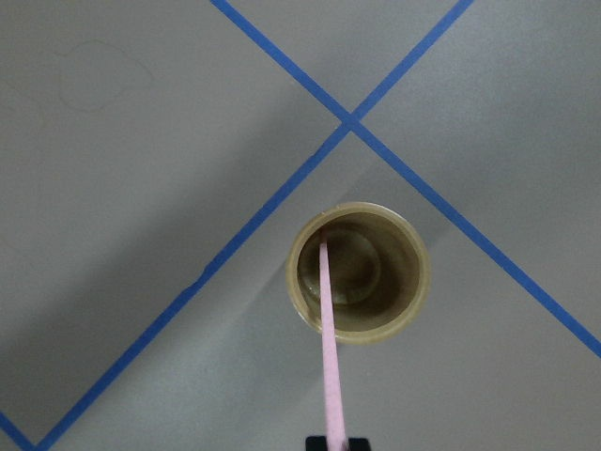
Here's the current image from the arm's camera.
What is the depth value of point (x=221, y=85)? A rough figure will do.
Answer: 0.39 m.
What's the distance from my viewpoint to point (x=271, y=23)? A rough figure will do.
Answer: 0.39 m.
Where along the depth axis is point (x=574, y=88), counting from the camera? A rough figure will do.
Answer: 0.38 m.
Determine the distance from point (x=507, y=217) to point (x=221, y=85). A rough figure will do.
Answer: 0.28 m.
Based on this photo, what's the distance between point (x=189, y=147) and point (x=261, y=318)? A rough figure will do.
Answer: 0.16 m.
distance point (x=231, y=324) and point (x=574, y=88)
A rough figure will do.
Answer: 0.36 m.
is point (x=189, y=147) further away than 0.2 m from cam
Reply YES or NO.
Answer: YES.
